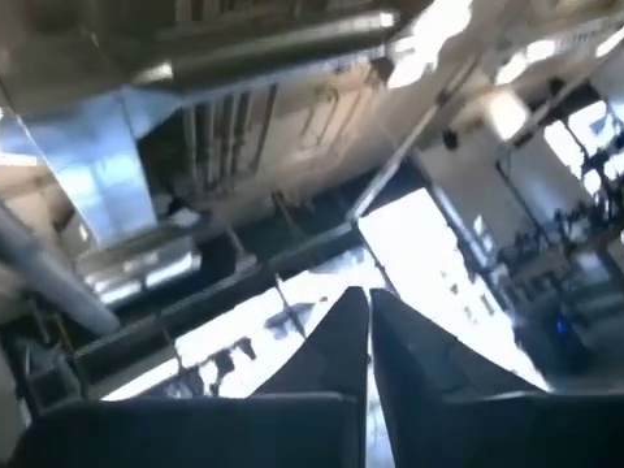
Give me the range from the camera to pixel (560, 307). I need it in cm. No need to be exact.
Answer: 340 cm
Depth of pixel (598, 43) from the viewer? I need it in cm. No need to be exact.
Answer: 343 cm
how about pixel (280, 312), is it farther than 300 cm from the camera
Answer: Yes
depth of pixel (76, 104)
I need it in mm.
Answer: 1960 mm
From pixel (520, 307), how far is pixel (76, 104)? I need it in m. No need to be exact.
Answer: 3.53 m
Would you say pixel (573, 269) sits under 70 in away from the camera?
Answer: No
